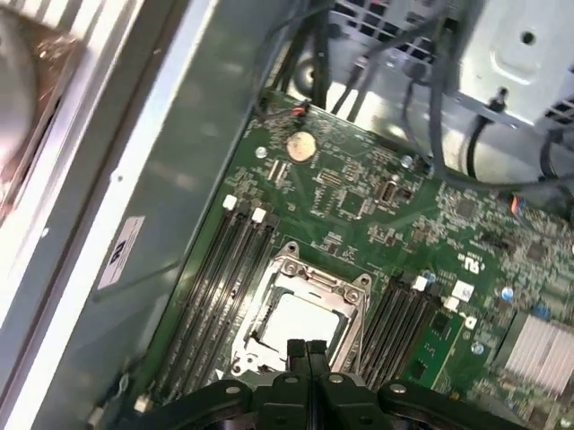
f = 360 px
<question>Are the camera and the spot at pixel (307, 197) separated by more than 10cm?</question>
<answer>yes</answer>
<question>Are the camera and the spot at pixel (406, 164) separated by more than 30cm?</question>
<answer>no</answer>
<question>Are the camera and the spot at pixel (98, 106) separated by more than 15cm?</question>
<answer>no</answer>
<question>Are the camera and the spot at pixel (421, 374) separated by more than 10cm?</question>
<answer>yes</answer>
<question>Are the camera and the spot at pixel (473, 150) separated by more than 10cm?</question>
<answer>yes</answer>
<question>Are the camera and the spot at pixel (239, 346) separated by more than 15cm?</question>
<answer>yes</answer>
